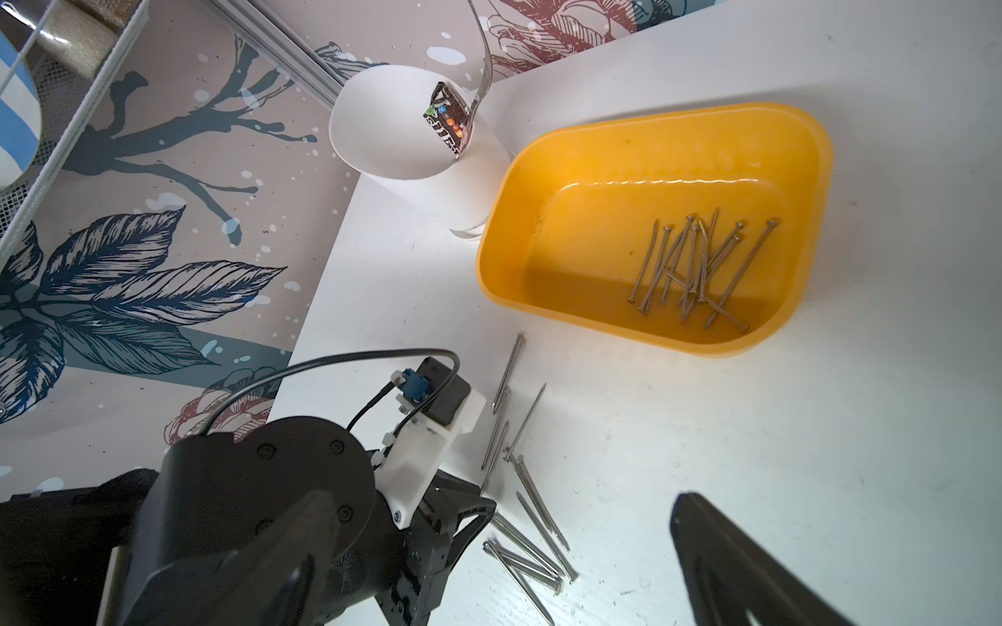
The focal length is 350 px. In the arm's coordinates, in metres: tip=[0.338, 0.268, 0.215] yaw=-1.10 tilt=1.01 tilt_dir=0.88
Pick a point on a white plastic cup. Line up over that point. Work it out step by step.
White plastic cup: at (379, 130)
Spot straight below the gripper: (656, 494)
Offset right in the picture ≈ -0.194 m
Offset up in the picture ≈ 0.319 m
Picture right, in the arm's axes = (cos(yaw), sin(yaw)) = (cos(-1.10), sin(-1.10)) = (0.454, -0.891)
Picture up, in the arm's axes = (-sin(yaw), cos(yaw)) = (0.891, 0.454)
Move = offset right × picture right + offset up × picture up = -0.194 × (0.454, -0.891) + 0.319 × (0.891, 0.454) = (0.196, 0.318) m
Goal = tip + move = (0.338, 0.268) + (0.196, 0.318) = (0.534, 0.586) m
Length of the move = √(0.196² + 0.318²) = 0.374 m
Lined up to begin with (within 0.02 m)? 0.374 ≥ 0.02, so no
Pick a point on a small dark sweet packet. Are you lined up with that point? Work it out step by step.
Small dark sweet packet: at (448, 121)
Spot straight below the gripper: (656, 494)
Offset right in the picture ≈ -0.134 m
Offset up in the picture ≈ 0.331 m
Picture right, in the arm's axes = (cos(yaw), sin(yaw)) = (cos(-1.10), sin(-1.10)) = (0.454, -0.891)
Picture up, in the arm's axes = (-sin(yaw), cos(yaw)) = (0.891, 0.454)
Move = offset right × picture right + offset up × picture up = -0.134 × (0.454, -0.891) + 0.331 × (0.891, 0.454) = (0.234, 0.270) m
Goal = tip + move = (0.338, 0.268) + (0.234, 0.270) = (0.572, 0.538) m
Length of the move = √(0.234² + 0.270²) = 0.357 m
Lined up (within 0.02 m)? 0.357 ≥ 0.02, so no
